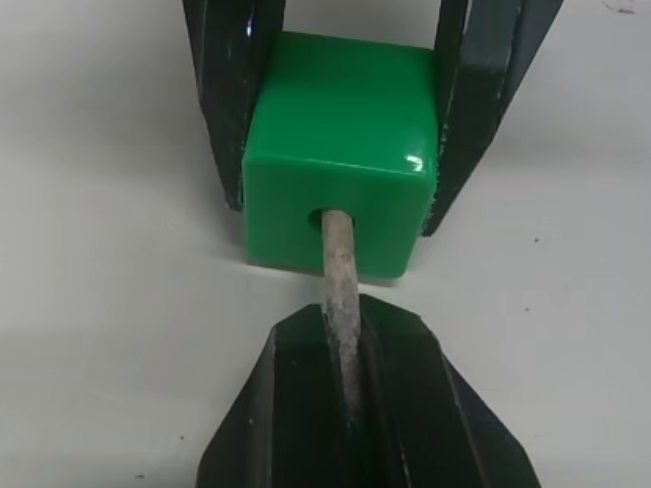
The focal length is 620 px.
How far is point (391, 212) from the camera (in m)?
0.090
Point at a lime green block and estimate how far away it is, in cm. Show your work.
Location: (344, 120)
Endpoints: (246, 145), (435, 166)
Apparent size = √((435 - 246)² + (166 - 145)²) = 190 px
True size ≈ 2.6 cm
Depth = focal length · true size / apparent size = 620 · 2.6 / 190 = 8.5 cm
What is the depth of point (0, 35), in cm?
12.9
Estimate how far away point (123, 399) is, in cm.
9.2
